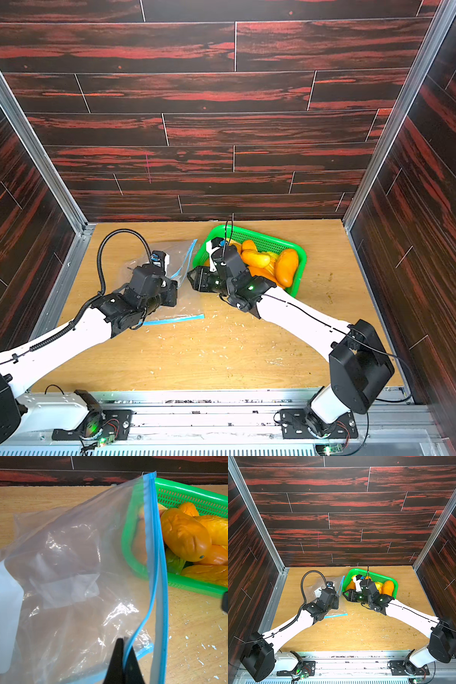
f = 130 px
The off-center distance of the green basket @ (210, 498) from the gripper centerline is 23.7 centimetres to the right.
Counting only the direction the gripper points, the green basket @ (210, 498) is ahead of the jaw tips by 32.1 centimetres.
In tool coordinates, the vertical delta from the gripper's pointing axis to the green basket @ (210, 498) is 9.7 centimetres up.
